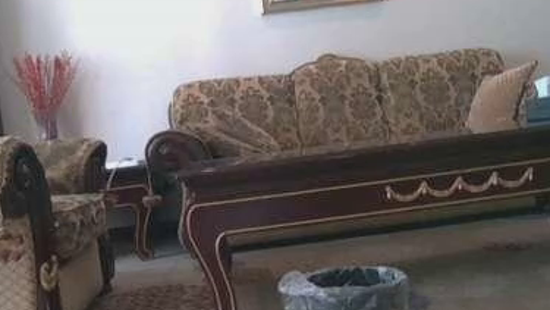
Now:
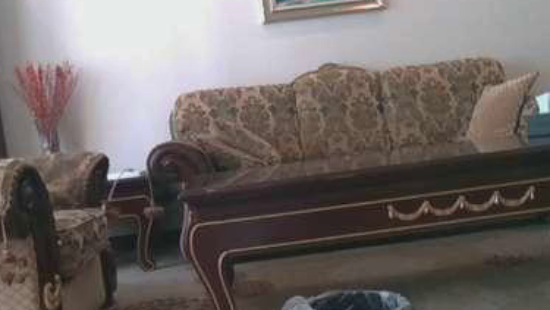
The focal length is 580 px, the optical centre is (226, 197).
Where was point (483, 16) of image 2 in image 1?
[482, 7]
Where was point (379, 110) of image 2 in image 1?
[378, 101]
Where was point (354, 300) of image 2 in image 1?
[351, 275]
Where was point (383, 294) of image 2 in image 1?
[380, 269]
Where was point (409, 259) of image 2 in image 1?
[408, 246]
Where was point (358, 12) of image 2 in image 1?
[357, 3]
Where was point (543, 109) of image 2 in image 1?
[542, 93]
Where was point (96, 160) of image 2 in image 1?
[93, 147]
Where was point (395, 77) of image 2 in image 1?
[394, 67]
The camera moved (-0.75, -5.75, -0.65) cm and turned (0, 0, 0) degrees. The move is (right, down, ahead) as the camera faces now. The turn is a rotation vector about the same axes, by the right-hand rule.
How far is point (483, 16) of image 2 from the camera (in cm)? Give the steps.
Match in image 1: (482, 7)
Lens distortion: small
Corrected for the turn = (482, 7) rotated by (0, 0, 0) degrees = (482, 7)
Shift in y = 7 - 16 = -9 px, too small to triangulate
Estimated depth ~ 376.5 cm
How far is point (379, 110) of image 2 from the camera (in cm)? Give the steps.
Match in image 1: (378, 101)
Lens distortion: small
Corrected for the turn = (378, 101) rotated by (0, 0, 0) degrees = (378, 101)
Shift in y = 101 - 110 = -9 px, too small to triangulate
Estimated depth ~ 352.9 cm
